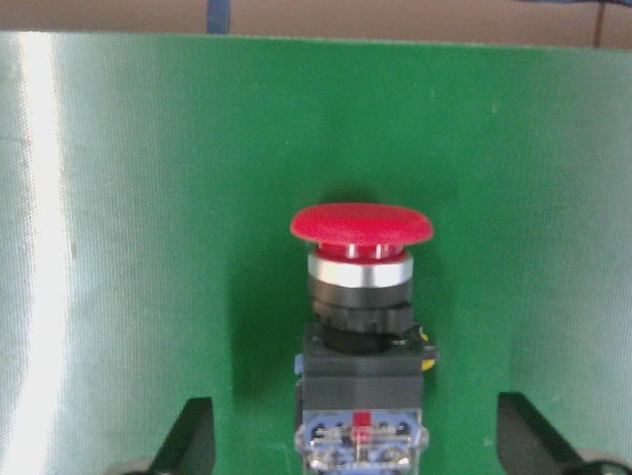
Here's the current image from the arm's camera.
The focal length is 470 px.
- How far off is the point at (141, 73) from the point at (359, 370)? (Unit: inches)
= 4.3
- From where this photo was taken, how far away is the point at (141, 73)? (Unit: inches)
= 5.5
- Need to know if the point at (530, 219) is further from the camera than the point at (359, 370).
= yep
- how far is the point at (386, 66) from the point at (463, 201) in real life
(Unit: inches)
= 1.9
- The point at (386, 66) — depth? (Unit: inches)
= 5.6
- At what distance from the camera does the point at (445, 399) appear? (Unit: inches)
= 6.3
